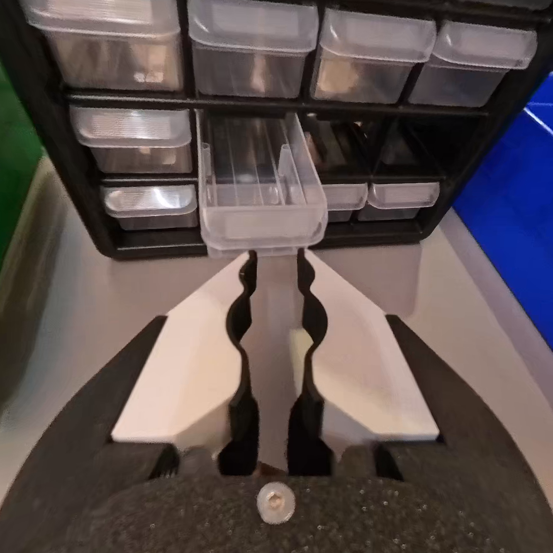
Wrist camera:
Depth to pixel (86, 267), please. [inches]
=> 8.9
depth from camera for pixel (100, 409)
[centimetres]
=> 6.8
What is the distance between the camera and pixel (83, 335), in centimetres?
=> 19.6
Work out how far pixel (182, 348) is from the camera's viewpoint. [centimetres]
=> 8.3
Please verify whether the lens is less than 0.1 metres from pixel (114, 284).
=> Nope
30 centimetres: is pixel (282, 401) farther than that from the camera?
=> Nope
